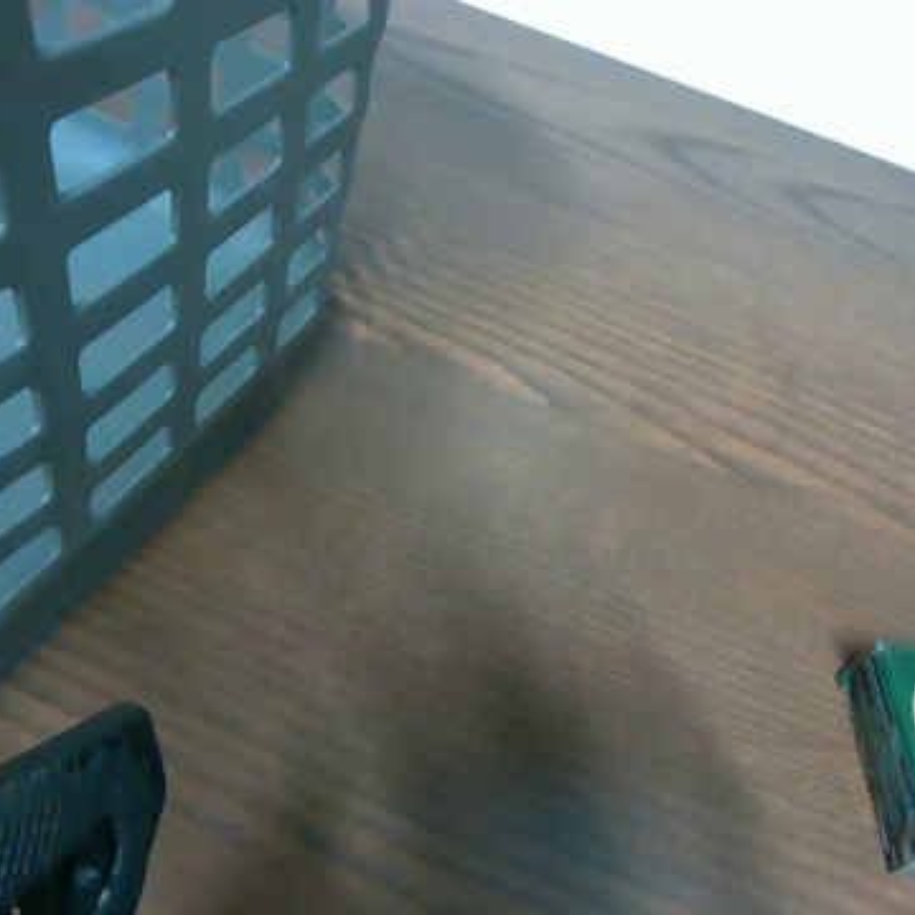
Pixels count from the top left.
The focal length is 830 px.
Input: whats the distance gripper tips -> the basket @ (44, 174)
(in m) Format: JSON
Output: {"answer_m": 0.108}
